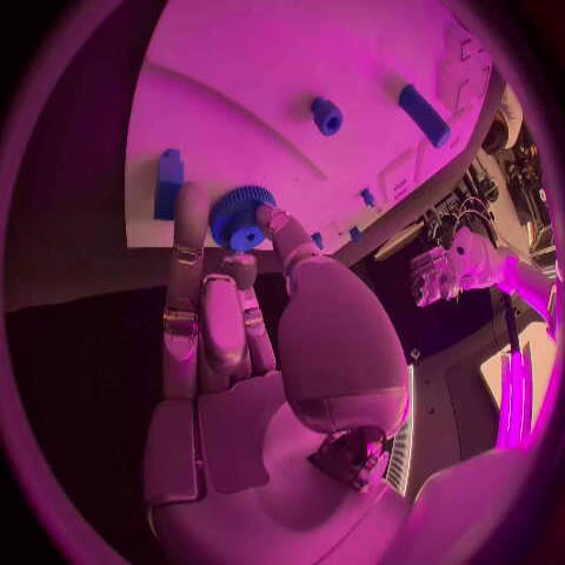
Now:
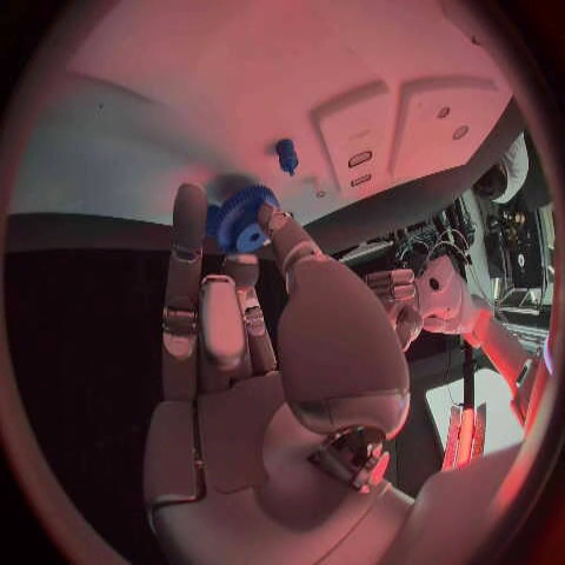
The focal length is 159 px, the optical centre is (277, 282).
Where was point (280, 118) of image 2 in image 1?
[367, 178]
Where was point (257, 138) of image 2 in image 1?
[354, 189]
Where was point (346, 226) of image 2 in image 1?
[387, 223]
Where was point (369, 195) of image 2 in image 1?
[403, 197]
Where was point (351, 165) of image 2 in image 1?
[395, 187]
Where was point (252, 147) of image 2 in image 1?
[350, 193]
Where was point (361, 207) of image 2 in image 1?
[398, 206]
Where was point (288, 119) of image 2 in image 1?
[369, 177]
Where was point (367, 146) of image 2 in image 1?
[403, 175]
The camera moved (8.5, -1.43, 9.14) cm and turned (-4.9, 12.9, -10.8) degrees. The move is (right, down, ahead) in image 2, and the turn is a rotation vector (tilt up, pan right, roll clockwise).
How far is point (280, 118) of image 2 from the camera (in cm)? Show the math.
Same point in image 1: (367, 178)
Lens distortion: too large to triangulate
Depth ~ 7.7 cm
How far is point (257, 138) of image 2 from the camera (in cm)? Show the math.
Same point in image 1: (354, 189)
Lens distortion: too large to triangulate
Depth ~ 8.8 cm
